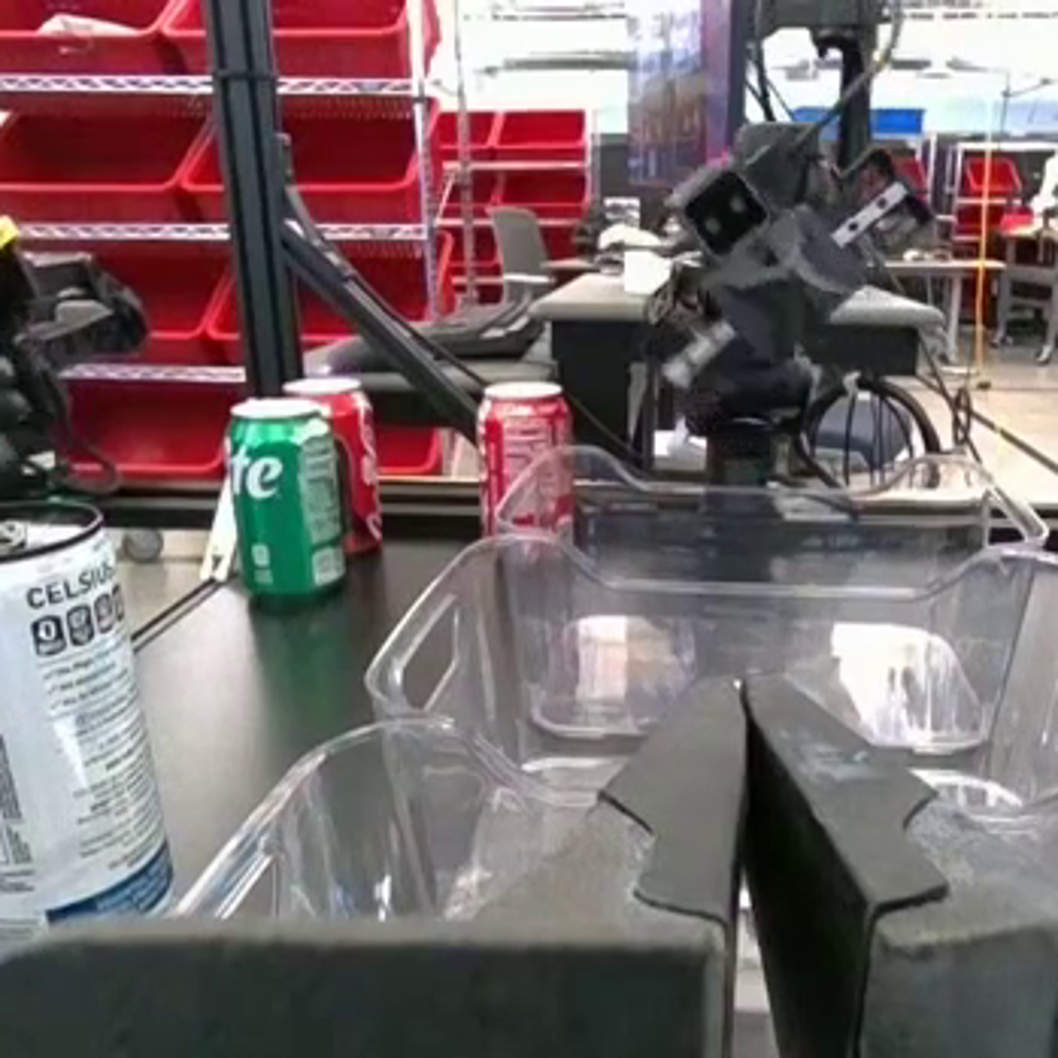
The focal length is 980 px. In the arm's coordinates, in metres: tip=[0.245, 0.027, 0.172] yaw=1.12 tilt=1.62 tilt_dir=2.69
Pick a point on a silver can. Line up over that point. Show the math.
Silver can: at (1, 574)
Going straight down, the gripper lands: below the picture
Offset right in the picture ≈ -0.179 m
Offset up in the picture ≈ 0.142 m
Picture right, in the arm's axes = (cos(yaw), sin(yaw)) = (cos(1.12), sin(1.12)) = (0.436, 0.900)
Picture up, in the arm's axes = (-sin(yaw), cos(yaw)) = (-0.900, 0.436)
Move = offset right · picture right + offset up · picture up = -0.179 · (0.436, 0.900) + 0.142 · (-0.900, 0.436) = (-0.206, -0.099) m
Goal = tip + move = (0.245, 0.027) + (-0.206, -0.099) = (0.039, -0.072) m
Distance to move = √((-0.206)² + (-0.099)²) = 0.229 m
Already lined up (within 0.02 m)? 0.229 ≥ 0.02, so no
